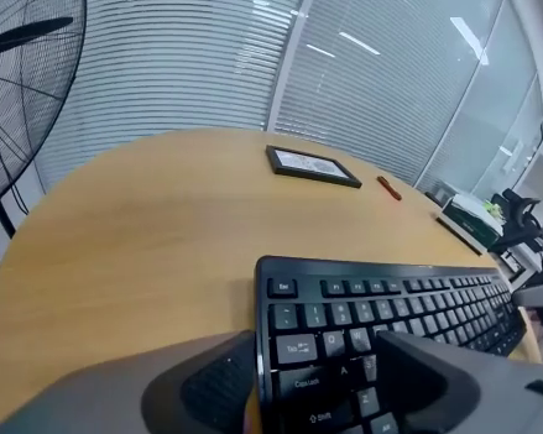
Point to the keyboard. Answer "can't see it" if you can't see it.
(x=412, y=299)
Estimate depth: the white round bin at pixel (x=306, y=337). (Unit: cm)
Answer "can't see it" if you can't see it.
can't see it
